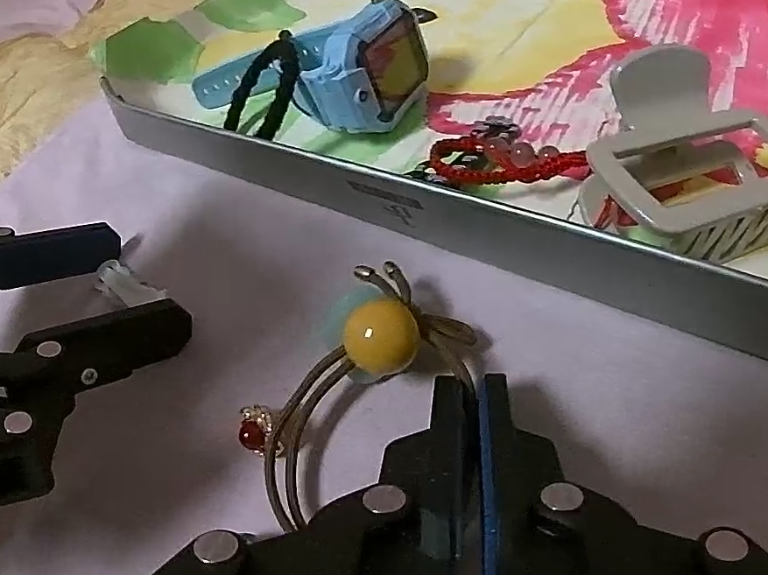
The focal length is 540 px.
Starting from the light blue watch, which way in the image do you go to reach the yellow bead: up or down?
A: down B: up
A
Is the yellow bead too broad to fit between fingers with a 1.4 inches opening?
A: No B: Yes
A
